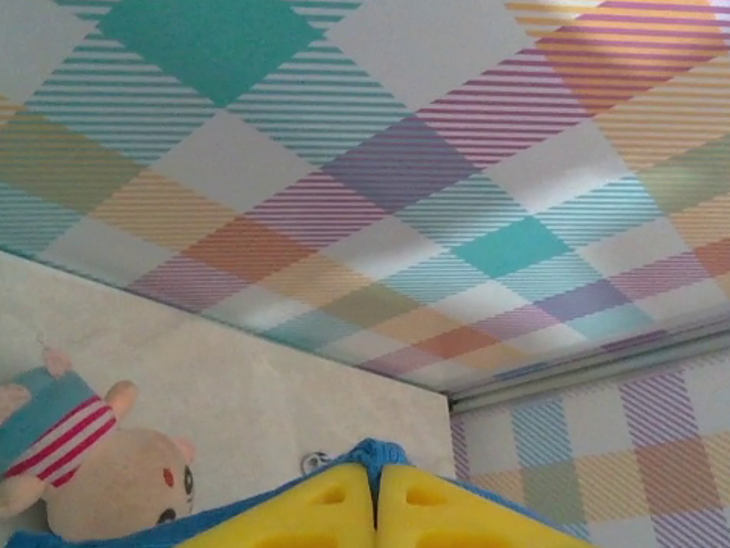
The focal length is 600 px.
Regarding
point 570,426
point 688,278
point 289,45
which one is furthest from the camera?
point 570,426

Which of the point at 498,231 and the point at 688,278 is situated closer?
the point at 498,231

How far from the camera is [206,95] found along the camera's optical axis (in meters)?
0.377

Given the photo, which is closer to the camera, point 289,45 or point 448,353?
point 289,45

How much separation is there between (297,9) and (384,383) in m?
0.612

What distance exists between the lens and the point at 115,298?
572 mm

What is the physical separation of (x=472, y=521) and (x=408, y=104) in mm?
352

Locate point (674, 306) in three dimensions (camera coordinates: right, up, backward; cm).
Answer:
(37.8, -3.9, -72.4)

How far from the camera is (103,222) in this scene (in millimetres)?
493

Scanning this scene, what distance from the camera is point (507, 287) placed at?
653mm

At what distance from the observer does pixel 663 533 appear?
772 millimetres

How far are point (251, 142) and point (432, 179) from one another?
14.3 cm

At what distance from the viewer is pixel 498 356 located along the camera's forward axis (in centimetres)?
85.5

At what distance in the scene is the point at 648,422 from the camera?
0.825 m

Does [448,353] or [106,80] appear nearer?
[106,80]

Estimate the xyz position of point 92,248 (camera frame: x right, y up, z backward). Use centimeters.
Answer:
(-24.0, 2.3, -52.8)

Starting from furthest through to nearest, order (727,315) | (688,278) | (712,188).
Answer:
(727,315) > (688,278) > (712,188)

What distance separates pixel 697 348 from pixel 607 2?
1.987 ft

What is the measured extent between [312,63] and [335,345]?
0.467 metres

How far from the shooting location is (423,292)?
65.3 centimetres

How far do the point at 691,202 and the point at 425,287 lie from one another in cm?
26.4

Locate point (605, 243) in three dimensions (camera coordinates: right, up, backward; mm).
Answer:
(232, 29, -575)

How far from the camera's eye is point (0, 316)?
482 mm
